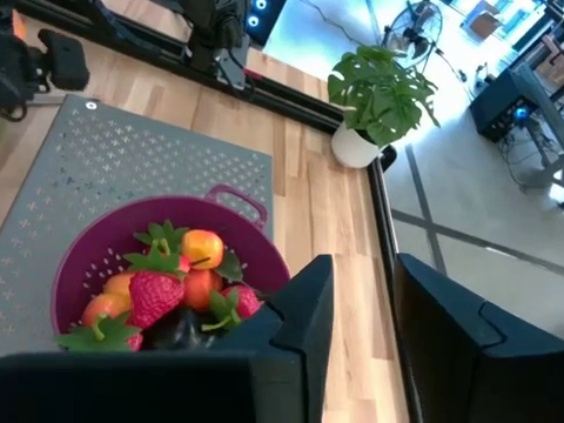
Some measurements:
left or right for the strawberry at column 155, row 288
Left
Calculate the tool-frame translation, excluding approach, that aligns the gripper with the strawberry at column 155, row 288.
4.8 in left and 2.9 in down
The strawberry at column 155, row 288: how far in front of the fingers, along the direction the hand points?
4.2 in
